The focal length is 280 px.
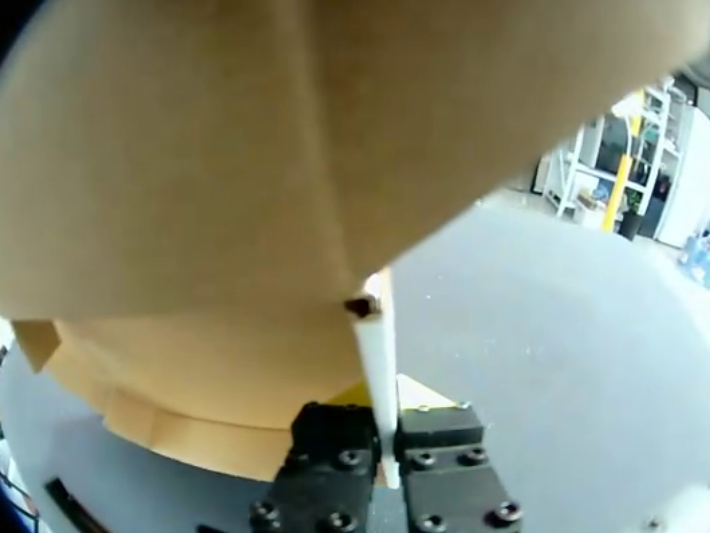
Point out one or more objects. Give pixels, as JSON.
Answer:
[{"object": "box", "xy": [260, 126]}]

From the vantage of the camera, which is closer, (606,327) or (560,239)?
(606,327)

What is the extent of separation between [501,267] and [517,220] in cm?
17.8

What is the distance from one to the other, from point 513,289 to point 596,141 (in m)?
2.87

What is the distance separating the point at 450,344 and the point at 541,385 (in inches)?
3.73

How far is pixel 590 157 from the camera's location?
1.89 metres

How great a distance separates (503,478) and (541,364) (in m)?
0.12

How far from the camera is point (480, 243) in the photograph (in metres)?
0.38

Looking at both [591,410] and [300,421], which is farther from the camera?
[591,410]

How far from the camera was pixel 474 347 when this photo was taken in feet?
0.76

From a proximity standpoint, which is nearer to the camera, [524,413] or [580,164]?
[524,413]

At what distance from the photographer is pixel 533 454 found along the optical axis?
0.14 meters

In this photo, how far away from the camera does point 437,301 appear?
28.4 cm

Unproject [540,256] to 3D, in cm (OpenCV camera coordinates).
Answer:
(27.3, -1.6, 35.1)

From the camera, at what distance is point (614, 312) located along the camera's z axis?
9.61 inches

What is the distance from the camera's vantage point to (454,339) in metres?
0.24

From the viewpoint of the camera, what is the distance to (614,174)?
185.0 centimetres

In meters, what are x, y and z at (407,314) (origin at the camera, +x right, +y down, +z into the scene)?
(0.052, 0.047, 0.272)
